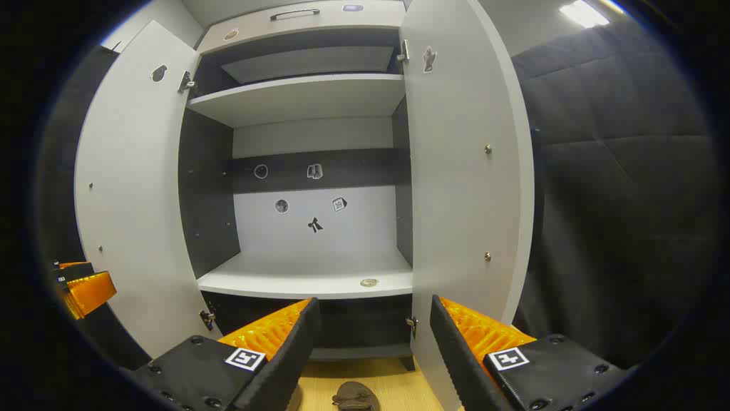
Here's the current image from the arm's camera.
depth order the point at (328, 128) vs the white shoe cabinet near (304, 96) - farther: point at (328, 128)
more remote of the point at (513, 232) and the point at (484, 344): point at (513, 232)
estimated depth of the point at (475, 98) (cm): 16.0
